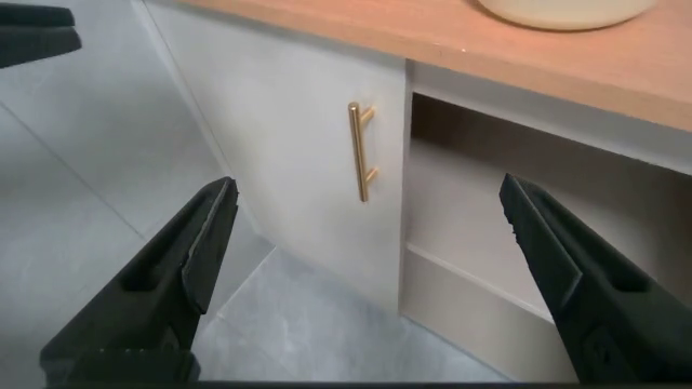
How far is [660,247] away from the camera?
19.17 inches

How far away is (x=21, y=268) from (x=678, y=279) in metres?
0.951

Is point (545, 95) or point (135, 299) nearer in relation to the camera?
point (135, 299)

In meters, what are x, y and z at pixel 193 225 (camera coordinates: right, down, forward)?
(-0.040, 0.008, 0.093)

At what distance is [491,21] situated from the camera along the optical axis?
27.6cm

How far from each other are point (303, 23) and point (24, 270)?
0.587 m

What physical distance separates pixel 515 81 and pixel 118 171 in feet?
2.058

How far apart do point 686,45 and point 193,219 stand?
312mm

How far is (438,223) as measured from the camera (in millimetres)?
583

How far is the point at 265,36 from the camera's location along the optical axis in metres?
0.393

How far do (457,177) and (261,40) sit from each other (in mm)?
403

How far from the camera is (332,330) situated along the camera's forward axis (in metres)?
0.880

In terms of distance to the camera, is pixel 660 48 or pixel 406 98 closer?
pixel 660 48

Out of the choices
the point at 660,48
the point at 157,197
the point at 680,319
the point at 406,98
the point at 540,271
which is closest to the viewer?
the point at 680,319

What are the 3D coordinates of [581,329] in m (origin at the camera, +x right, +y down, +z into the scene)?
(0.055, 0.031, 0.081)

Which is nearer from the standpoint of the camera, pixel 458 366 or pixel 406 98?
pixel 406 98

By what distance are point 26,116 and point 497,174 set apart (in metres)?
0.725

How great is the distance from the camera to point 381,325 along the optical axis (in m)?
0.853

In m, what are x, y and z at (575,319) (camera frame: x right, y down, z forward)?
(0.055, 0.030, 0.083)

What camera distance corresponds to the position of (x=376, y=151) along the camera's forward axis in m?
0.435

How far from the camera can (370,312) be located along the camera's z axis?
87.7cm

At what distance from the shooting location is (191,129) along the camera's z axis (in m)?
0.689

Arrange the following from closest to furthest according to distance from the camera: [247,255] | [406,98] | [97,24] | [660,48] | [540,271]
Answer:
[540,271], [660,48], [406,98], [97,24], [247,255]
